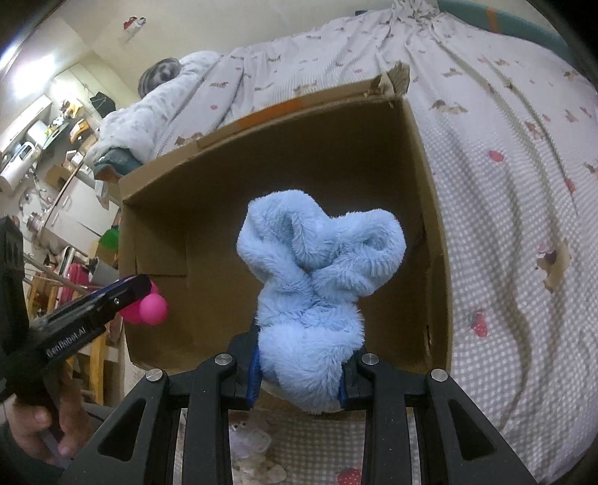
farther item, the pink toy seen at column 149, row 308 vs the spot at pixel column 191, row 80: spot at pixel column 191, row 80
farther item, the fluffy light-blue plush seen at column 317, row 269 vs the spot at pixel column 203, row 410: fluffy light-blue plush seen at column 317, row 269
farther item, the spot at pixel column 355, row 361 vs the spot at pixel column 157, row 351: spot at pixel column 157, row 351
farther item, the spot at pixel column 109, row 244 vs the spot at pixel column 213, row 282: spot at pixel column 109, row 244
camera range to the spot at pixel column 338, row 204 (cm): 21.2
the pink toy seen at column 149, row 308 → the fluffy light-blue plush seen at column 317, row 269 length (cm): 15.9
